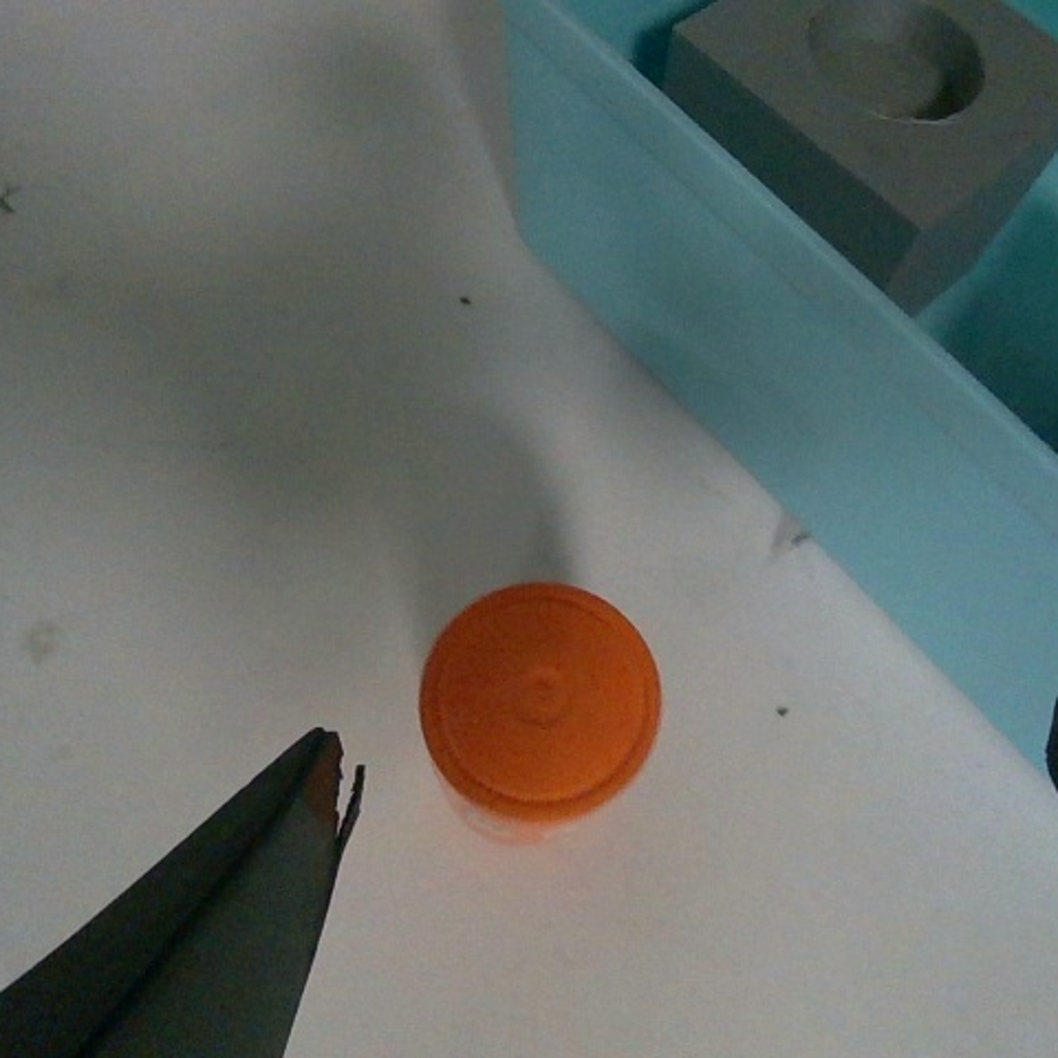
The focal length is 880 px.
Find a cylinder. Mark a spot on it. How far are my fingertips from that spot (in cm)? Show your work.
Where the fingertips would meet: pixel (660, 737), depth ≈ 10.0 cm
Cylinder: pixel (541, 706), depth ≈ 16.3 cm
Forward = object depth − fingertip depth = 16.3 − 10.0 = 6.3 cm
Right of the fingertips ≈ -1.7 cm
Down from the fingertips ≈ 0.8 cm
Total distance = √(forward² + right² + down²) = √(6.3² + (-1.7)² + 0.8²) = 6.6 cm
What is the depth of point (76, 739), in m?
0.23
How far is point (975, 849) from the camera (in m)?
0.24
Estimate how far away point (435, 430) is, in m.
0.27
